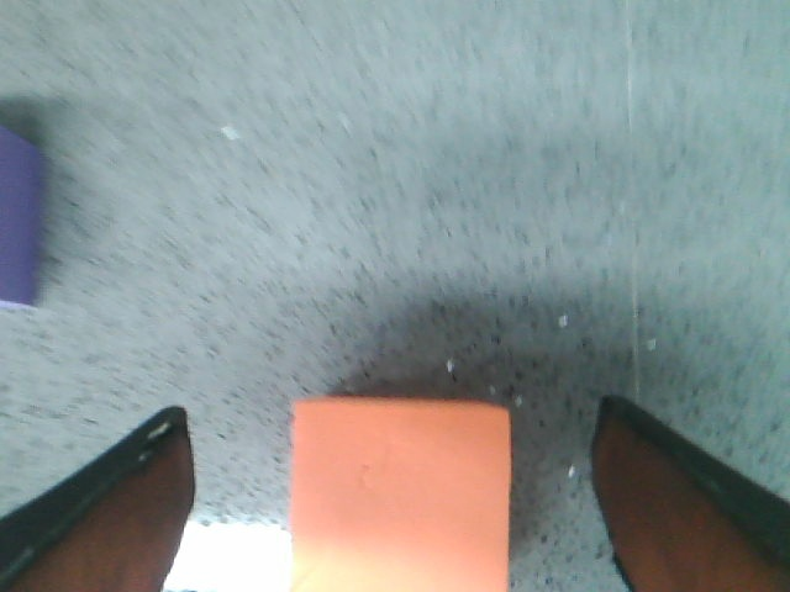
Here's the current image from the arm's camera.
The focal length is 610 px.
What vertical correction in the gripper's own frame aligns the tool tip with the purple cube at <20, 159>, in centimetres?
3.4 up
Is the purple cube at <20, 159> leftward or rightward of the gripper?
left
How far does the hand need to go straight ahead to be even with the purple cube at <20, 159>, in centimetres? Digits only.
12.4
